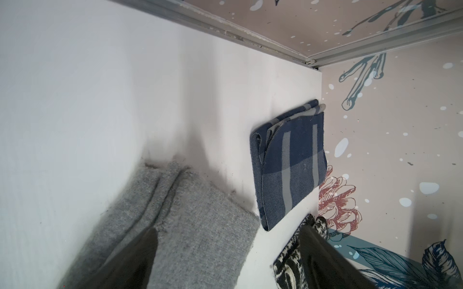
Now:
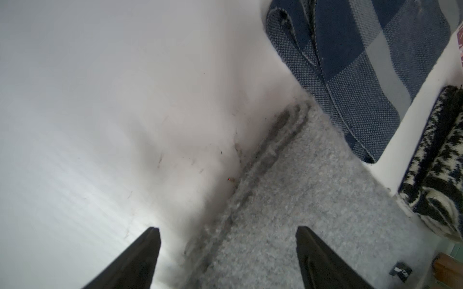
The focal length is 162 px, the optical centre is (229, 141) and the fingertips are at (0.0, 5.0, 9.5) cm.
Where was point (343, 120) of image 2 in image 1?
[262, 198]
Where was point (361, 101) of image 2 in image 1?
[273, 193]
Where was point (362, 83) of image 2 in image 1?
[276, 184]
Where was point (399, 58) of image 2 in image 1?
[292, 183]
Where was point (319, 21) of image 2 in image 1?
[269, 148]
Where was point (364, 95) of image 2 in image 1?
[275, 191]
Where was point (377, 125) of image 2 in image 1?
[275, 210]
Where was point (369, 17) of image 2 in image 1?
[286, 158]
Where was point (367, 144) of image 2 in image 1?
[268, 217]
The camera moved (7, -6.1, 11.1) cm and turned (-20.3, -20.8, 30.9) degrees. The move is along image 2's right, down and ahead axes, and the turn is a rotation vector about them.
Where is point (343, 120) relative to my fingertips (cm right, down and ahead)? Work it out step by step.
Same point in image 1: (262, 198)
Lens distortion: small, but non-square pixels can throw off triangulation
Estimated depth ~ 18.5 cm
Right of the camera = (x - centre x) * depth / focal length = (343 - 229) * 18.5 / 162 = 13.0 cm
Down from the camera = (y - centre y) * depth / focal length = (120 - 141) * 18.5 / 162 = -2.4 cm
From the fingertips = (right, down, depth) - fingertips = (13.0, -2.4, 18.5) - (0.0, 5.0, 9.5) = (13.0, -7.4, 9.0) cm
If I closed now, would that point be between the fingertips? no
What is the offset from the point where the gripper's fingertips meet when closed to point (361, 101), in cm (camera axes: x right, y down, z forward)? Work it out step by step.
Same point in image 1: (273, 193)
Lens distortion: small, but non-square pixels can throw off triangulation
Estimated depth ~ 17.9 cm
Right of the camera ~ 14.6 cm
Down from the camera ~ -4.2 cm
From the fingertips = (right, down, depth) - fingertips = (14.6, -4.2, 17.9) - (0.0, 5.0, 9.5) = (14.6, -9.2, 8.4) cm
If I closed now, would that point be between the fingertips? no
